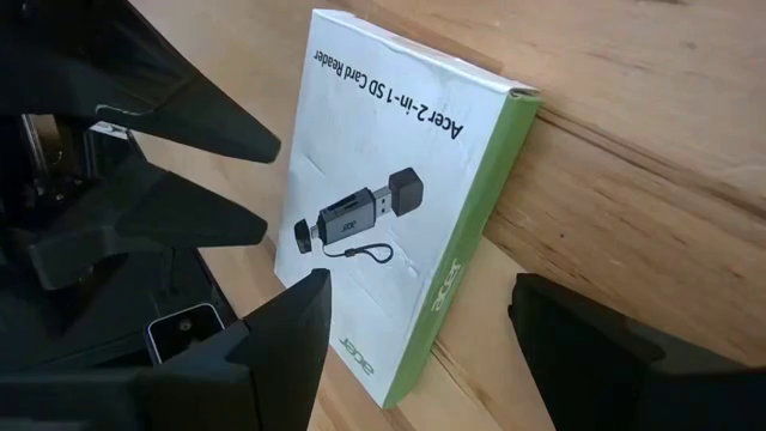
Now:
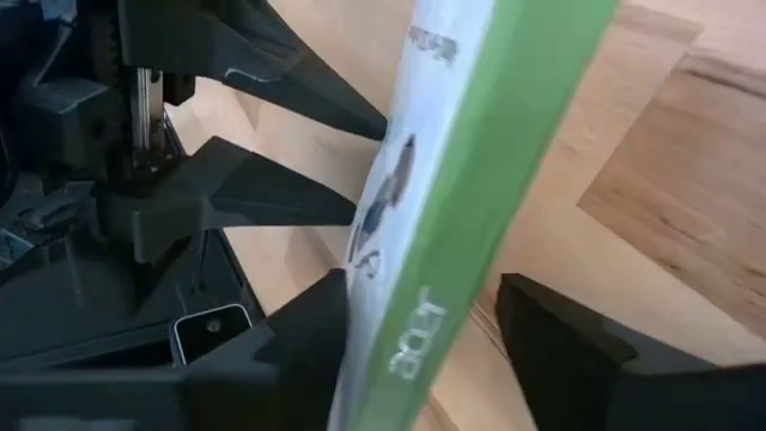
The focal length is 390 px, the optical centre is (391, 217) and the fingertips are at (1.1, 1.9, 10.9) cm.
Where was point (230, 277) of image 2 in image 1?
[201, 278]
